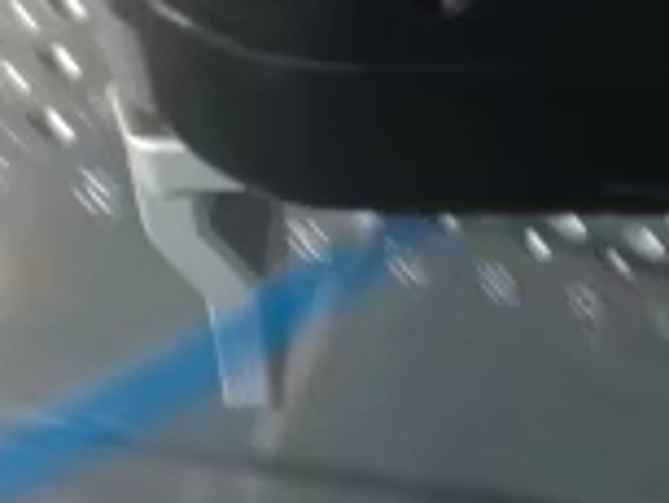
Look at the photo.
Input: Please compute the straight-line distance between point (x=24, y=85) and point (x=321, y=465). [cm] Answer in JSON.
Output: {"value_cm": 9.7}
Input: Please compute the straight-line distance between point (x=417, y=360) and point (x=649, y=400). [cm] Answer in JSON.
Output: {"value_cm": 4.9}
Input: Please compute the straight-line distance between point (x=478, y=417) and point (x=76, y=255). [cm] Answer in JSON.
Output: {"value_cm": 7.6}
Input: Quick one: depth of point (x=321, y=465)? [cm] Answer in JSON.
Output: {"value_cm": 21.5}
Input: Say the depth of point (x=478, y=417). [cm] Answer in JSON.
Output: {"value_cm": 23.5}
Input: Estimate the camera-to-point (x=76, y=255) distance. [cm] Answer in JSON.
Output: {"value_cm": 23.0}
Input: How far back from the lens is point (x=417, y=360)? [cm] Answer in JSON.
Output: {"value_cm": 24.1}
